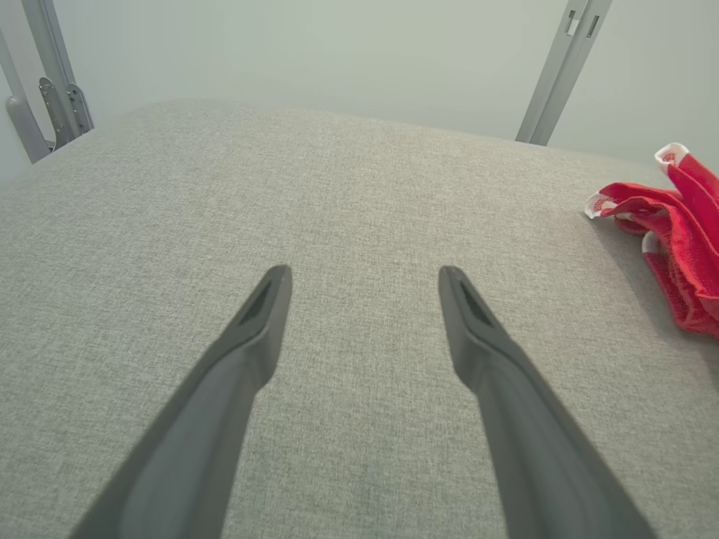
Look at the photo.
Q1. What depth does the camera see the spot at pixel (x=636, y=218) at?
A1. 10.1 inches

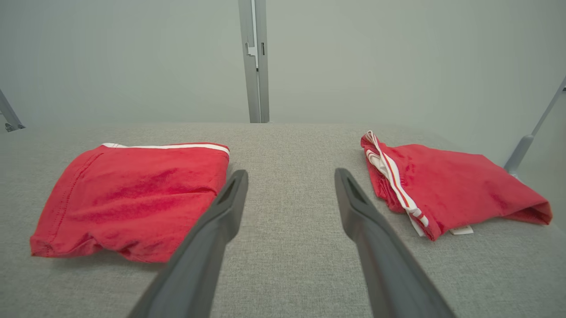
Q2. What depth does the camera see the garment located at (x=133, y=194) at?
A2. 8.6 inches

